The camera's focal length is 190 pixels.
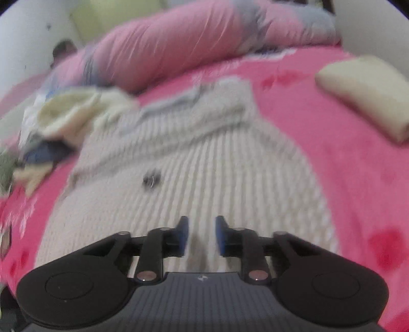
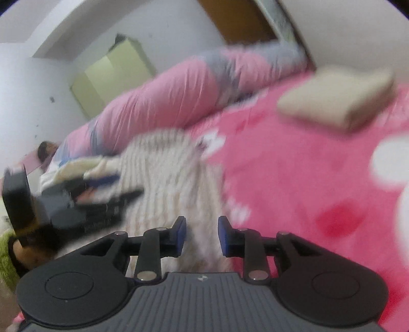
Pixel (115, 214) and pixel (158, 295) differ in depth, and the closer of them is pixel (158, 295).
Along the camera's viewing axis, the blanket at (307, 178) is 221 mm out.
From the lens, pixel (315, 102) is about 295 mm away.
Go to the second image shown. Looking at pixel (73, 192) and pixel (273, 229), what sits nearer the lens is pixel (273, 229).
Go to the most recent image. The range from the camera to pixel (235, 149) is 432 mm.
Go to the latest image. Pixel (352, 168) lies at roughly 183 mm from the camera.
